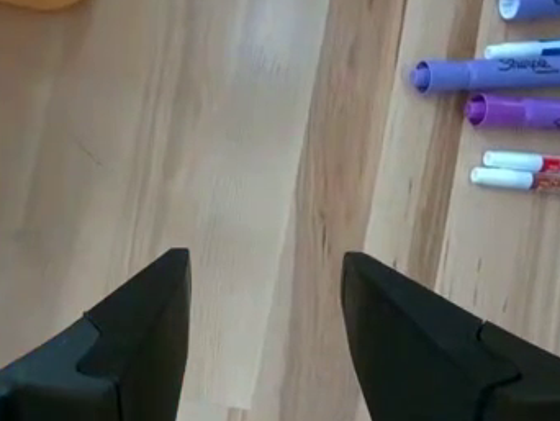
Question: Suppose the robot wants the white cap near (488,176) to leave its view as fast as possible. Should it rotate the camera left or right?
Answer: left

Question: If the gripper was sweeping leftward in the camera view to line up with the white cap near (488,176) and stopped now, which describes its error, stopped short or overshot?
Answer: overshot

